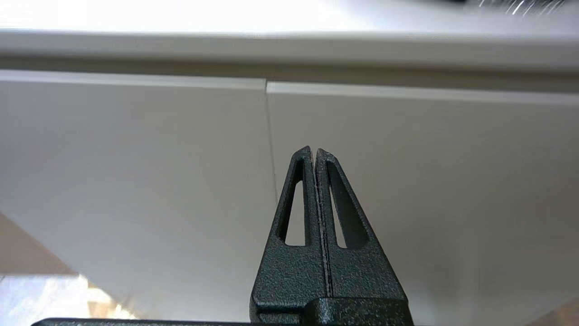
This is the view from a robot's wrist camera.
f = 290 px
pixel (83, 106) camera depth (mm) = 313
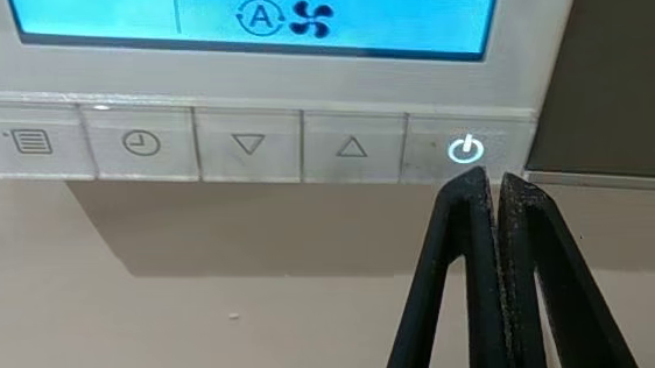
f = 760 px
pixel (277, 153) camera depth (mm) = 126
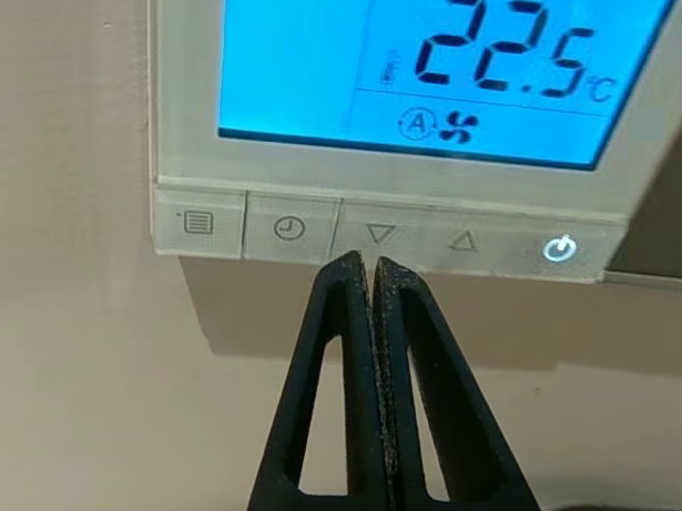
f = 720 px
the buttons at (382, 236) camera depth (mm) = 135
